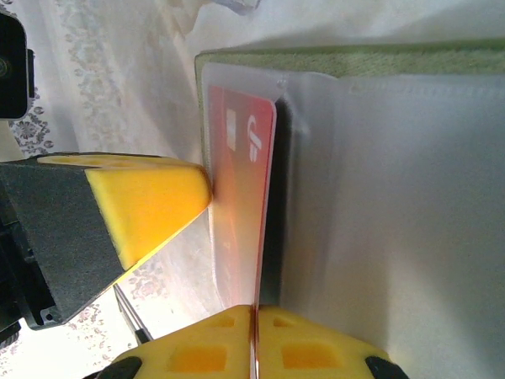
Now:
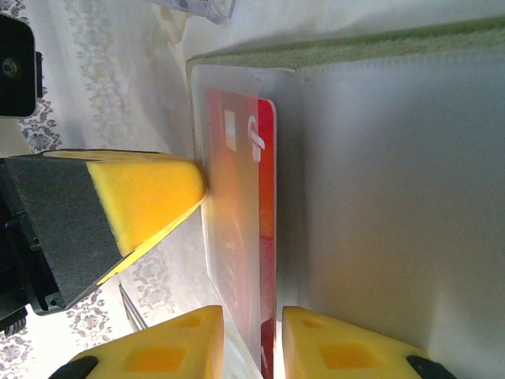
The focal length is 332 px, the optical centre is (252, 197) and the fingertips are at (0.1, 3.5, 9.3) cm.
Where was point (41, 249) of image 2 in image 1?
[36, 261]
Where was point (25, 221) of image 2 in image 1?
[18, 231]
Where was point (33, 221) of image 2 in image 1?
[27, 231]
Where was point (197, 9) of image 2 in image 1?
out of view
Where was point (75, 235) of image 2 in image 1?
[73, 247]
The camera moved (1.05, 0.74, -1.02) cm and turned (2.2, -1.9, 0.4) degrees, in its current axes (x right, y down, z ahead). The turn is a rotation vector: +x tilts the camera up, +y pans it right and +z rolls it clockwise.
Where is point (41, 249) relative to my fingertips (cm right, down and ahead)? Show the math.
In image 1: (36, 261)
Lens distortion: small
Corrected for the turn = (36, 261) rotated by (-2.2, 1.9, -0.4) degrees = (50, 274)
Disparity in y = 274 - 249 = 25 px
Pixels from centre = 274 - 197 = 77 px
Depth = (focal length × move down - pixels from centre × move ahead) / disparity = (332 × 0.74 - 77 × (-1.02)) / 25 = (245.68 - (-78.54)) / 25 = 324.22 / 25 = 13.0 cm
Right of the camera ≈ -8.4 cm
Down from the camera ≈ 2.1 cm
Offset = (right, down, depth) - fingertips = (-8.4, 2.1, 13.0) - (0.1, 3.5, 9.3) = (-8.5, -1.4, 3.7) cm
Between the fingers? no
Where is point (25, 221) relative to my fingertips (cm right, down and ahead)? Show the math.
In image 1: (18, 231)
Lens distortion: small
Corrected for the turn = (18, 231) rotated by (-2.2, 1.9, -0.4) degrees = (33, 245)
Disparity in y = 245 - 221 = 24 px
Pixels from centre = 245 - 197 = 48 px
Depth = (focal length × move down - pixels from centre × move ahead) / disparity = (332 × 0.74 - 48 × (-1.02)) / 24 = (245.68 - (-48.96)) / 24 = 294.64 / 24 = 12.3 cm
Right of the camera = (x - centre x) × depth / focal length = (25 - 252) × 12.3 / 332 = -8.4 cm
Down from the camera = (y - centre y) × depth / focal length = (221 - 197) × 12.3 / 332 = 0.9 cm
Offset = (right, down, depth) - fingertips = (-8.4, 0.9, 12.3) - (0.1, 3.5, 9.3) = (-8.5, -2.6, 3.0) cm
Between the fingers? no
